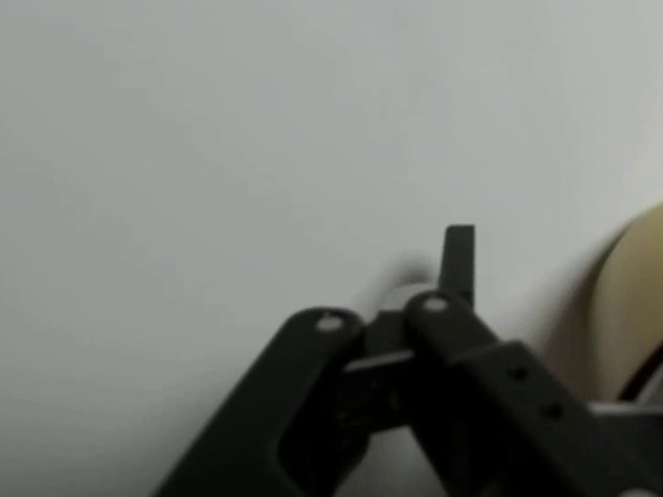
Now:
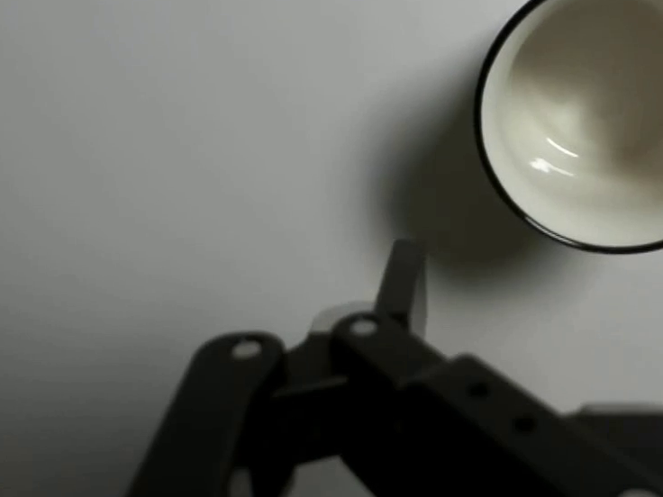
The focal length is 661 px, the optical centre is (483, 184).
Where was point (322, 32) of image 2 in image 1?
[310, 255]
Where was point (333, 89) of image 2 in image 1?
hidden
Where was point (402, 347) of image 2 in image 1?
on the gripper
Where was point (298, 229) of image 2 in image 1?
out of view
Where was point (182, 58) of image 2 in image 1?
[103, 328]
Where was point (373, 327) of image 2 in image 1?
on the gripper
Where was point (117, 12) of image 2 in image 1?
out of view
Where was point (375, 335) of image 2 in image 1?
on the gripper
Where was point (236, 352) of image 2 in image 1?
on the gripper
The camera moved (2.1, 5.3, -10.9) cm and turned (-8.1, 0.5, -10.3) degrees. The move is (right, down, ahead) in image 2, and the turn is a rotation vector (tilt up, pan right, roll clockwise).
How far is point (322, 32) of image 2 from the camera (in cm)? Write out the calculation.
Match in image 1: (310, 255)
Lens distortion: small
Corrected for the turn = (310, 255) rotated by (8.1, -0.5, 10.3) degrees = (303, 129)
Shift in y = 129 - 32 = 97 px
Pixels from centre = 129 - 184 = -55 px
Depth = (focal length * move down - pixels from centre * move ahead) / shift = (661 * 5.3 - (-55) * (-10.9)) / 97 = (3503.3 - 599.5) / 97 = 2903.8 / 97 = 29.9 cm
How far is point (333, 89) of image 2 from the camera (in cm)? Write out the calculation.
Match in image 1: hidden, so can't triangulate
Depth by eye ~ 31.1 cm
